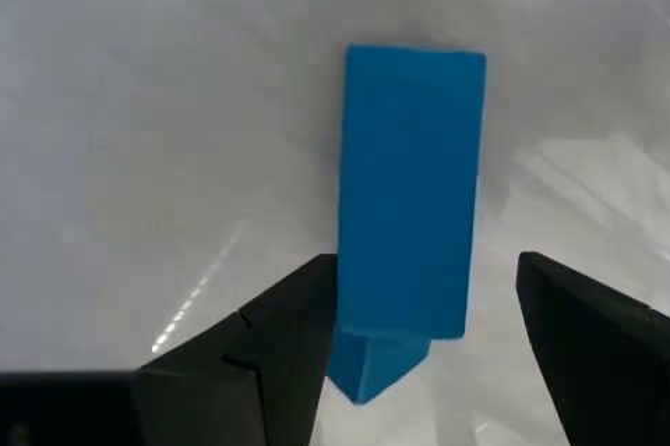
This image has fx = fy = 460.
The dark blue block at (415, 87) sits 0.05 m from the gripper's fingertips.
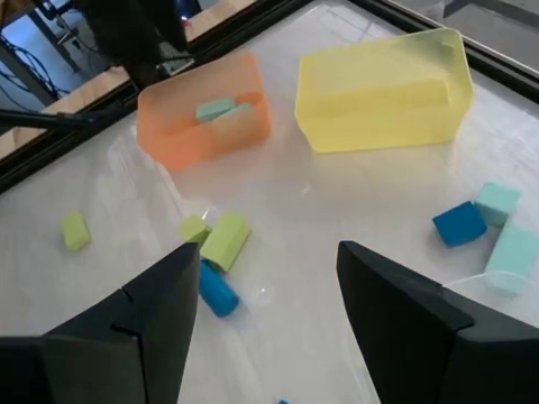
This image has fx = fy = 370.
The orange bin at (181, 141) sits 0.41 m from the gripper's fingertips.
